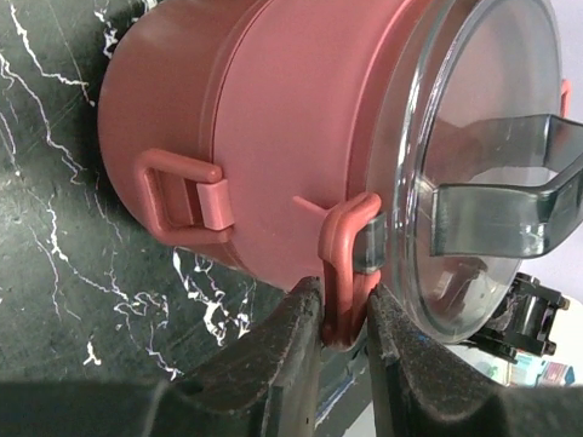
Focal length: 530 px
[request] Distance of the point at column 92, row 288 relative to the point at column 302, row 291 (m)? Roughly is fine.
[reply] 0.19
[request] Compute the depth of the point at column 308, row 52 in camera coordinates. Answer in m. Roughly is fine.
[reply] 0.17
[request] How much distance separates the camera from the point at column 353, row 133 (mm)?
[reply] 157
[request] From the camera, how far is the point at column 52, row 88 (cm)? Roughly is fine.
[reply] 25
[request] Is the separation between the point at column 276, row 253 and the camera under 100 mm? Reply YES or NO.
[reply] NO
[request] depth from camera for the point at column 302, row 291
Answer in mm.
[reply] 128
